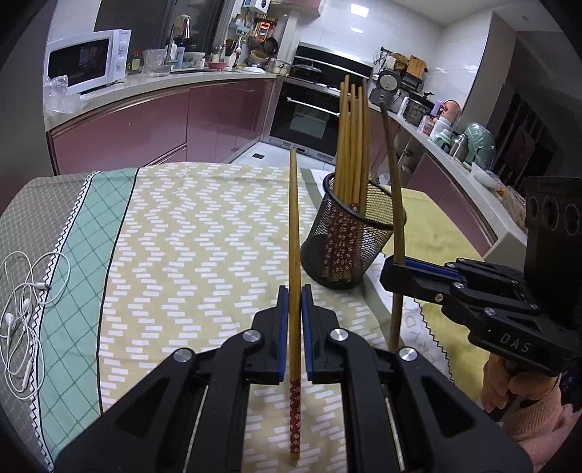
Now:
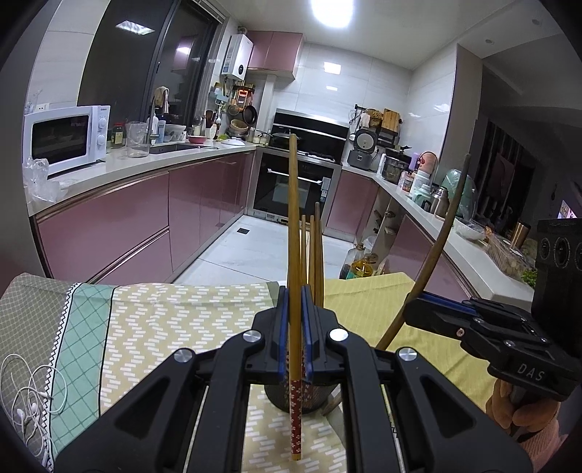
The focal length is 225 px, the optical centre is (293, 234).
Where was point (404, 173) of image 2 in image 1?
[425, 117]
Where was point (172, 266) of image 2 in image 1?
hidden
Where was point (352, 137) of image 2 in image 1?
[375, 77]
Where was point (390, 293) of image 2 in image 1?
[412, 204]
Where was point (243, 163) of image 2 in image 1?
[262, 92]
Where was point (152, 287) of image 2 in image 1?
[181, 164]
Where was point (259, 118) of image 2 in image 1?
[280, 49]
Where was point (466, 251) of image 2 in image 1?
[483, 193]
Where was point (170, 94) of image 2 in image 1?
[190, 23]
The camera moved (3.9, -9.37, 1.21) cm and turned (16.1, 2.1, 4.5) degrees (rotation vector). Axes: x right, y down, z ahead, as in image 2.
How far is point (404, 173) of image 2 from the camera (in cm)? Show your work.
Same point in image 1: (425, 117)
Lens distortion: too large to triangulate
Estimated depth ≈ 170.5 cm
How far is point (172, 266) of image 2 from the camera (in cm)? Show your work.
Same point in image 1: hidden, so can't triangulate
Estimated depth ≈ 121.5 cm
